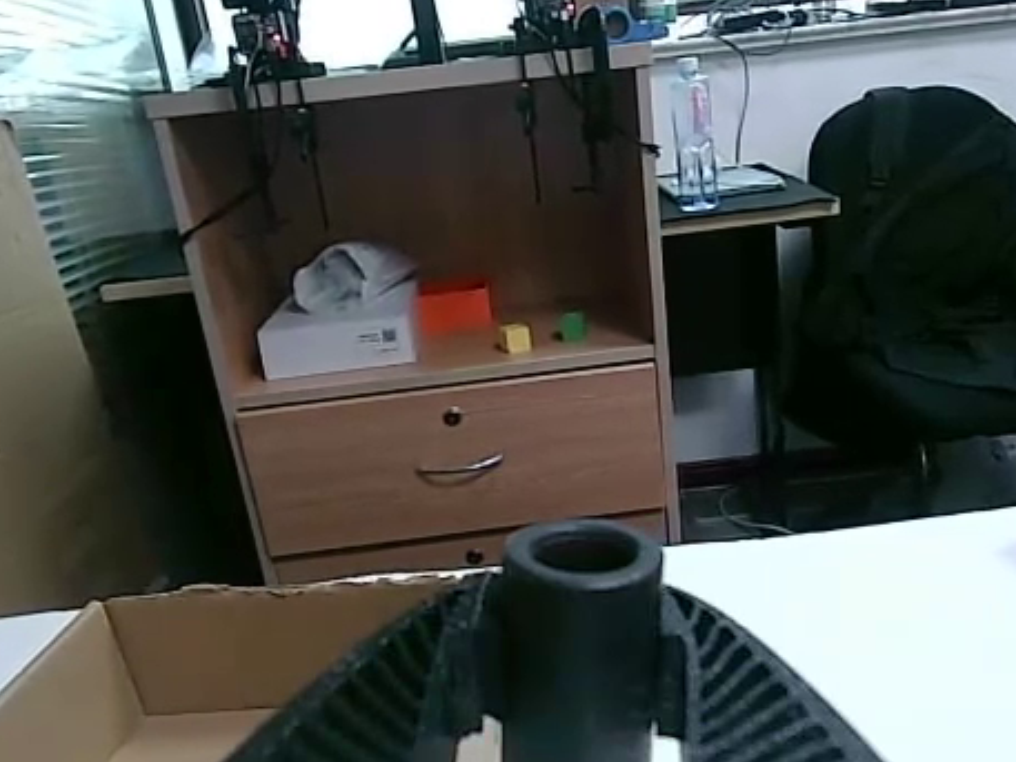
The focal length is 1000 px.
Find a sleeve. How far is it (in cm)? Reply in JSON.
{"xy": [581, 729], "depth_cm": 12.5}
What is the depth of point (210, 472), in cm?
137.7
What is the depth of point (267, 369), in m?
1.012
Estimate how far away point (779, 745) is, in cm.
10.0
